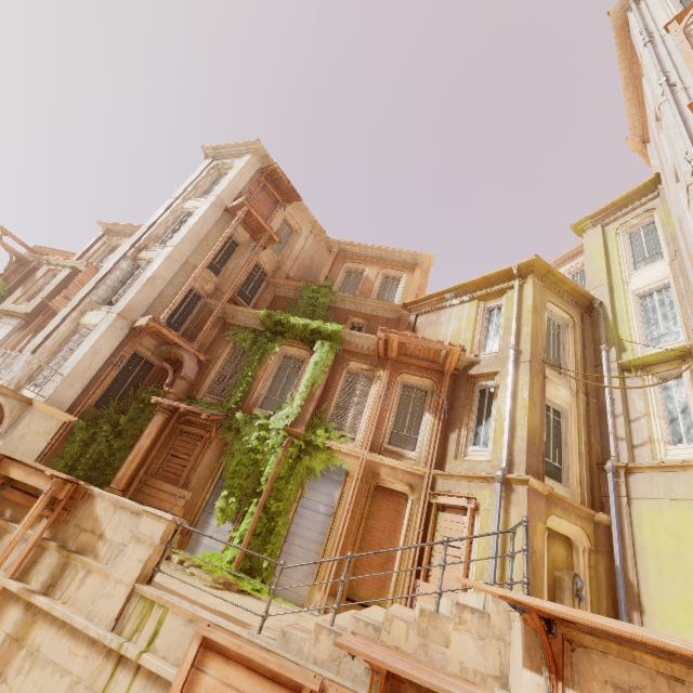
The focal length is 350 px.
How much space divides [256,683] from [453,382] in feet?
34.6

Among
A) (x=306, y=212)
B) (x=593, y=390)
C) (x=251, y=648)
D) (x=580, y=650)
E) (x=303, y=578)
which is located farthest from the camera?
(x=306, y=212)

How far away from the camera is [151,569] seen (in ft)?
19.6

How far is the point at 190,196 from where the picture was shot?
723 inches

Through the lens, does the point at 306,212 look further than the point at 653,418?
Yes

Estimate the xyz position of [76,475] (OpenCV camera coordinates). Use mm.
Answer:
(-8845, 4236, 11344)

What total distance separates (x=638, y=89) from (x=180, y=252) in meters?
21.2

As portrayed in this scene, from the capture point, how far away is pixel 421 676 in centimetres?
381

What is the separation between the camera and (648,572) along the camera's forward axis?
28.8 feet

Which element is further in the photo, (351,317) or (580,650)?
(351,317)

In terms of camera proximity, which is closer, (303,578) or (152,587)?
(152,587)

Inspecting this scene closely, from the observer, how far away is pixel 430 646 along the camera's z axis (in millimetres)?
4793

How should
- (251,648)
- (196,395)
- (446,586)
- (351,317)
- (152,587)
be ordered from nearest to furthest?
(251,648)
(152,587)
(446,586)
(196,395)
(351,317)

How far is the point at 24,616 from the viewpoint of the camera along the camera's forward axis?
5738 millimetres

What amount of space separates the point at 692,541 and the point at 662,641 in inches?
352

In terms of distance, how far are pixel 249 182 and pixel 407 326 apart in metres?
11.7

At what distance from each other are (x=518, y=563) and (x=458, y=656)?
14.9 ft

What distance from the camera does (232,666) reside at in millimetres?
4844

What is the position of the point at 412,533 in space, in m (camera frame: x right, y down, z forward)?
(1.99, 5.67, 10.52)

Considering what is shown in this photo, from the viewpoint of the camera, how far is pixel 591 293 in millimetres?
14586

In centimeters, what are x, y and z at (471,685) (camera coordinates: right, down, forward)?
(154, 419, 427)

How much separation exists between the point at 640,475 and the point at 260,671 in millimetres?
10935

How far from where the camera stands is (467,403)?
489 inches
